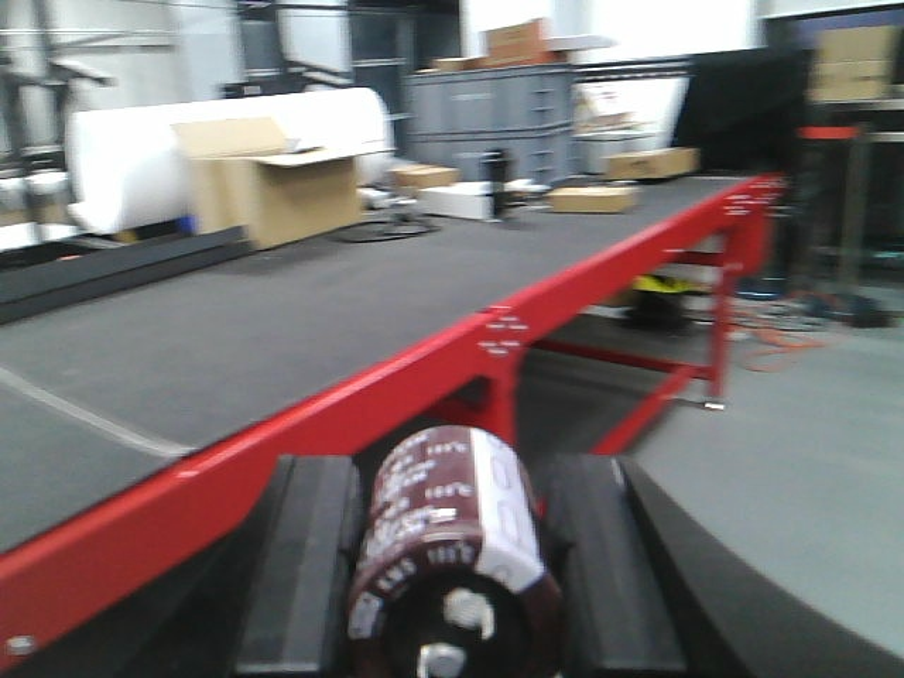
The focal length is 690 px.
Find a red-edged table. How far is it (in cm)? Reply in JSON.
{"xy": [352, 396], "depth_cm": 91.1}
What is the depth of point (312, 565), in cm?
8.9
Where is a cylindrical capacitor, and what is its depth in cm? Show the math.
Position in the image: (445, 544)
Edge pixels: (359, 551), (543, 551)
Size in pixels = 543 - 359 = 184 px
Physical size ≈ 2.6 cm
Distance = focal length * physical size / size in pixels = 690 * 2.6 / 184 = 9.8 cm
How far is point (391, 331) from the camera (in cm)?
98.3
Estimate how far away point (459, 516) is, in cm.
9.6
